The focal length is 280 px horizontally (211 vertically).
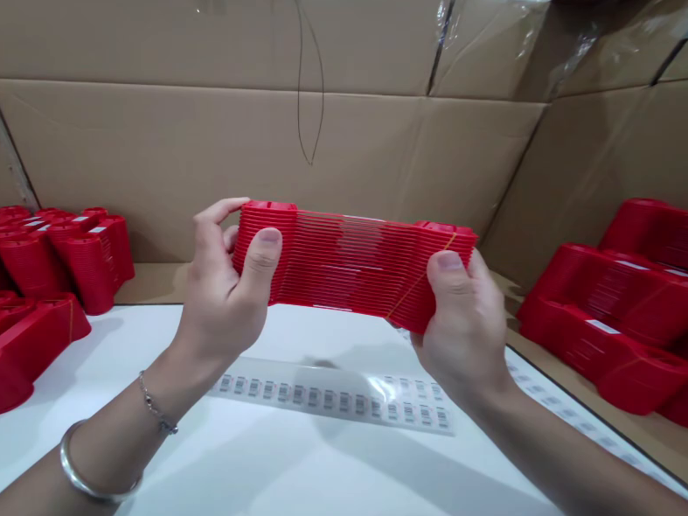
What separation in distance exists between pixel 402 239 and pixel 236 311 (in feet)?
0.374

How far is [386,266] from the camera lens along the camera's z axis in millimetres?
192

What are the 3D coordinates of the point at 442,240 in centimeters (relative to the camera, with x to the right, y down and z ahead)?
(5.7, -1.5, 18.8)

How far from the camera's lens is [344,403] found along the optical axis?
0.324 meters

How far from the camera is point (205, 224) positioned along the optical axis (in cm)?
15.2

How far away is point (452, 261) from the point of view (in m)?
0.177

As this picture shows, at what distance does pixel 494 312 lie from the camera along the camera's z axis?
0.633 feet

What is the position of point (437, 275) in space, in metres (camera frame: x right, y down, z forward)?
(0.050, 0.012, 0.175)

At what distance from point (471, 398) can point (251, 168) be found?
0.478m

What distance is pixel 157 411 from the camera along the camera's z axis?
0.469 ft

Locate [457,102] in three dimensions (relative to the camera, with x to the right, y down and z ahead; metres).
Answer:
(0.201, -0.375, 0.531)

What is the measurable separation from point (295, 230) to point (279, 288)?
2.09 inches

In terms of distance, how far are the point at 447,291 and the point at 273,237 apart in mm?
104

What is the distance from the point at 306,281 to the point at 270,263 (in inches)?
1.58

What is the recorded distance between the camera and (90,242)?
323mm

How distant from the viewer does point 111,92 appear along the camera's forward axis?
34.3 cm

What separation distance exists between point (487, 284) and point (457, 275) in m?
0.038

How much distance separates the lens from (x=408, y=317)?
0.204m
